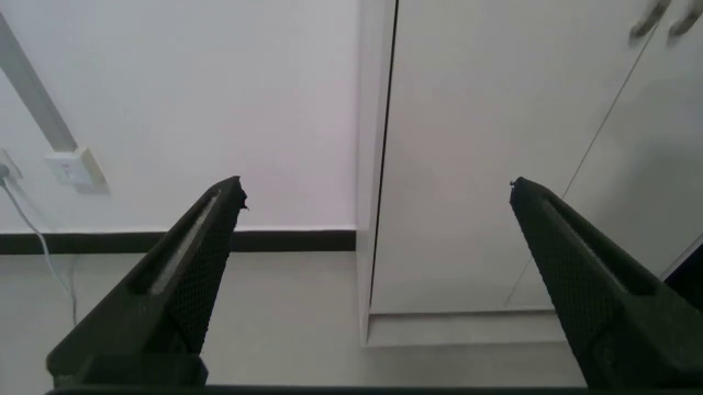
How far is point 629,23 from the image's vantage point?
366mm

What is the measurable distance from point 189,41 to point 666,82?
70.6 cm

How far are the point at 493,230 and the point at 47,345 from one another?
3.151 ft

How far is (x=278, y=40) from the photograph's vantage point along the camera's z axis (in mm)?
641

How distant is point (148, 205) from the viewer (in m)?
0.87

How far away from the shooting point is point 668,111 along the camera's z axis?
0.43 meters

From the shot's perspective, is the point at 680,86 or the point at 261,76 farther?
the point at 261,76

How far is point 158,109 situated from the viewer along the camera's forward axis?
713mm

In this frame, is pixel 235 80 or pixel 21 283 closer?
pixel 235 80

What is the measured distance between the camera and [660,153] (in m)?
0.47

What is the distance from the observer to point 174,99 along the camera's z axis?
0.70 m

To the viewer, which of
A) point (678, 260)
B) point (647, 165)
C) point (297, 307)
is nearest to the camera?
point (647, 165)

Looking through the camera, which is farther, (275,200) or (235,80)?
(275,200)

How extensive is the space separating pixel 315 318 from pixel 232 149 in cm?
43.3

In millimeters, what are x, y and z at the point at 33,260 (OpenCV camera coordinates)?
(-820, 153, 933)

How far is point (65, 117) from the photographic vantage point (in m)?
0.71

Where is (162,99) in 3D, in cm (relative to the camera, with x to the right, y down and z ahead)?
(-36.3, -20.1, 70.0)

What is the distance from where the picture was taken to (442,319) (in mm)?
849

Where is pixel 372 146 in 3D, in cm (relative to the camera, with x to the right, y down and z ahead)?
(3.2, -7.2, 46.3)

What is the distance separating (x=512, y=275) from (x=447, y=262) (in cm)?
13.8

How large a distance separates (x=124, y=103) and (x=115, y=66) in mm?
73

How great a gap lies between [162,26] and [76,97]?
235 mm

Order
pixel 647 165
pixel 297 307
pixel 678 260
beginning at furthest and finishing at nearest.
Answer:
1. pixel 297 307
2. pixel 678 260
3. pixel 647 165
